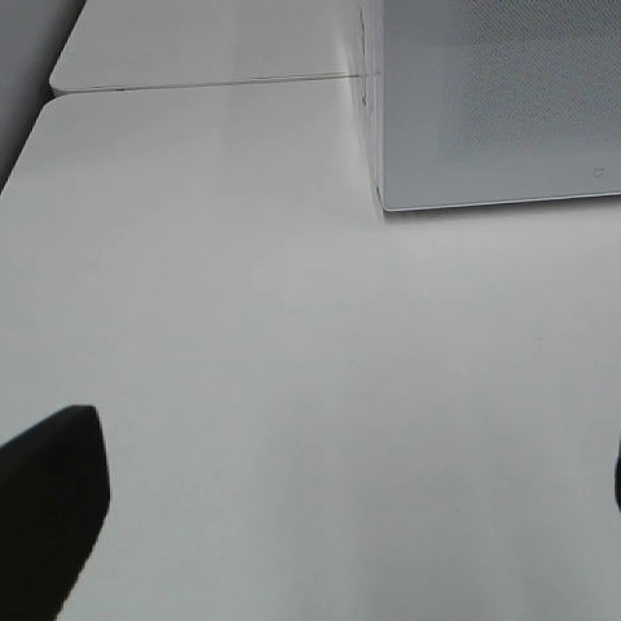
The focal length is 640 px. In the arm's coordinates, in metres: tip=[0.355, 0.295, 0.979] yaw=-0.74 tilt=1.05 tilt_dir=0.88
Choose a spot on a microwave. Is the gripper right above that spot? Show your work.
Microwave: at (573, 104)
Spot straight below the gripper: below the image
Gap right in the image ≈ 0.142 m
Gap up in the image ≈ 0.342 m
Image right, in the arm's axes = (cos(yaw), sin(yaw)) = (cos(-0.74), sin(-0.74)) = (0.738, -0.674)
Image up, in the arm's axes = (-sin(yaw), cos(yaw)) = (0.674, 0.738)
Move = gap right × image right + gap up × image up = 0.142 × (0.738, -0.674) + 0.342 × (0.674, 0.738) = (0.335, 0.157) m
Goal = tip + move = (0.355, 0.295) + (0.335, 0.157) = (0.690, 0.452) m
Distance to move = √(0.335² + 0.157²) = 0.370 m
Lined up (within 0.02 m)? 0.370 ≥ 0.02, so no
